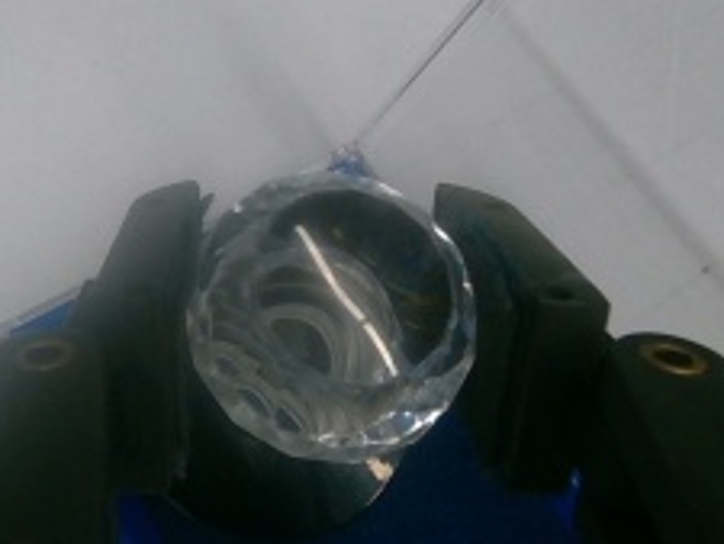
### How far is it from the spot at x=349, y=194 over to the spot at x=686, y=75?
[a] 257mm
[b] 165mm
b

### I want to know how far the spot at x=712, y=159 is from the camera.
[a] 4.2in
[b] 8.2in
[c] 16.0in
b

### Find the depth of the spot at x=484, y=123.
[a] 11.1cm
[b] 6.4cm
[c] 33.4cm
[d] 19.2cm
d

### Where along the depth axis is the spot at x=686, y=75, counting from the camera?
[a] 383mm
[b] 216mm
b

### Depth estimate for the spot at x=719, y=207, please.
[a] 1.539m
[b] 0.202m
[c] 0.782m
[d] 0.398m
b

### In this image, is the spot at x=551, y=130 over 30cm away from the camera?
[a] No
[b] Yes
a

